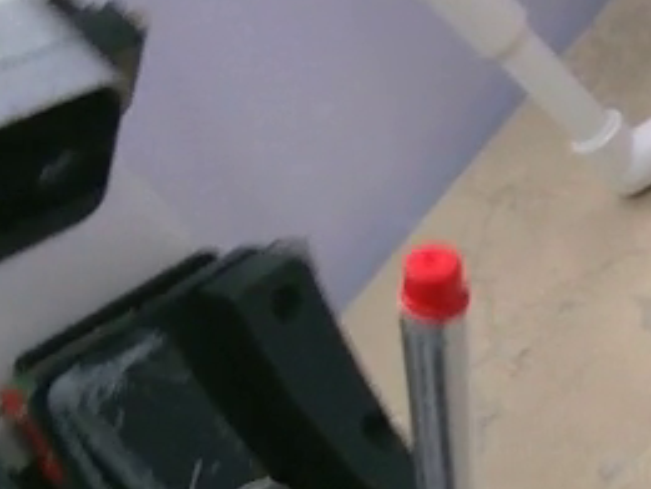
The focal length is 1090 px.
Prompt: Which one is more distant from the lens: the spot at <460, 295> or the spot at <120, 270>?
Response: The spot at <120, 270>

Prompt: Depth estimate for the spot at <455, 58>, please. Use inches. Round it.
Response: Around 32 inches

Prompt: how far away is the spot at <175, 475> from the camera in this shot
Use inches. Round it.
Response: Around 8 inches

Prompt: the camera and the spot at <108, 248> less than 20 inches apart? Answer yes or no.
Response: Yes

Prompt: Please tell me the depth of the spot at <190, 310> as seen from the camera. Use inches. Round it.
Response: Around 9 inches

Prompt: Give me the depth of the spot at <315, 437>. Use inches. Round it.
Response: Around 9 inches

